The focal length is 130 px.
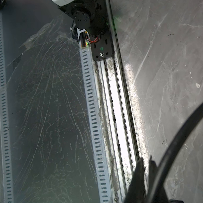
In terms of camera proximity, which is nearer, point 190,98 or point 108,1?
point 190,98

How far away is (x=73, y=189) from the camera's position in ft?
1.568

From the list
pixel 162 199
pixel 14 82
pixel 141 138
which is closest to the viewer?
pixel 162 199

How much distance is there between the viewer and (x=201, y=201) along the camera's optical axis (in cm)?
28.2

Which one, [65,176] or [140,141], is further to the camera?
[65,176]

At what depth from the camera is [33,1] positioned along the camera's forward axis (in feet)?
2.005

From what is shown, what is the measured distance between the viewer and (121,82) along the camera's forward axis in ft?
1.321

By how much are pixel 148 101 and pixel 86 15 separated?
0.831 ft

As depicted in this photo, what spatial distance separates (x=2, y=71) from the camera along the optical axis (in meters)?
0.685

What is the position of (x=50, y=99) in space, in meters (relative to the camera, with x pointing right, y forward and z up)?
(-0.166, 0.544, 0.010)

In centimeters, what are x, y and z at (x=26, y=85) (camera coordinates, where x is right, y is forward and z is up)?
(-26.7, 61.0, 5.9)

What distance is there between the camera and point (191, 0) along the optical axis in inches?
11.69

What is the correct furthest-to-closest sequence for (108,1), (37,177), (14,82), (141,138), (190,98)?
1. (14,82)
2. (37,177)
3. (108,1)
4. (141,138)
5. (190,98)

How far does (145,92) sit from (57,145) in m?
0.343

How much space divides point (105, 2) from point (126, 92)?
0.289 m

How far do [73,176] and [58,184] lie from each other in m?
0.064

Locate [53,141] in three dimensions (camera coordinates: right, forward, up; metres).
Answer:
(-0.150, 0.530, -0.124)

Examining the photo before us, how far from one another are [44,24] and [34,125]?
35.2cm

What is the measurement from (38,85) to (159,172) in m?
0.572

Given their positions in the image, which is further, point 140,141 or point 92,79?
point 92,79

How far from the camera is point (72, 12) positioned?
1.079ft

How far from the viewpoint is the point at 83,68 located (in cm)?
47.6

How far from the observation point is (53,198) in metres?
0.518
